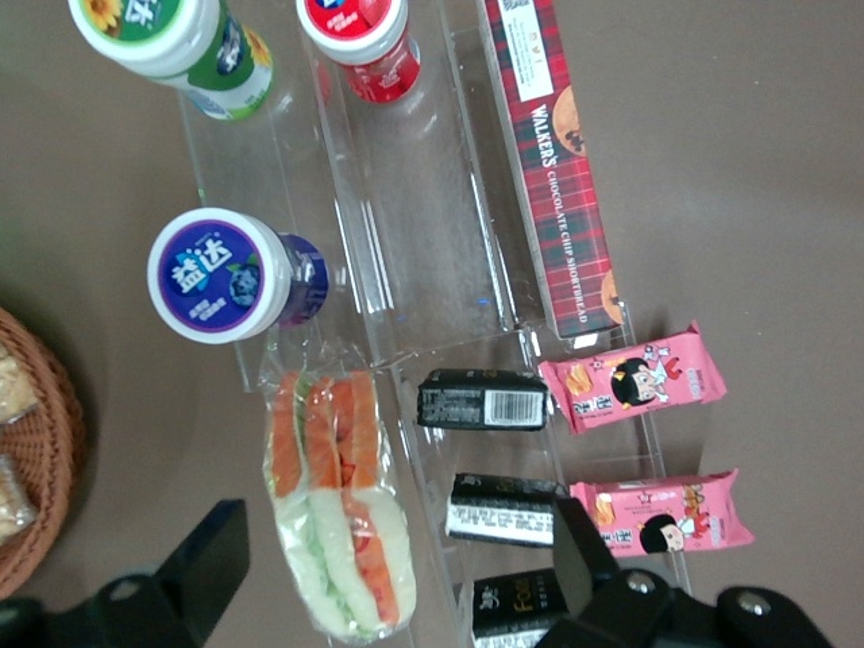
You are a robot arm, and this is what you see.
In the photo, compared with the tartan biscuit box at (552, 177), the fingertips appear lower.
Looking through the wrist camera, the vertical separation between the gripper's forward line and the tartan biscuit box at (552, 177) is 12.1cm up.
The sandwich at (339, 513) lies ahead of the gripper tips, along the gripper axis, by 3.8cm.
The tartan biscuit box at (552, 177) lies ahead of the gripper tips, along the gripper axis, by 17.5cm.
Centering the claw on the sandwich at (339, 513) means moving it 2.8cm to the left and 2.3cm down.
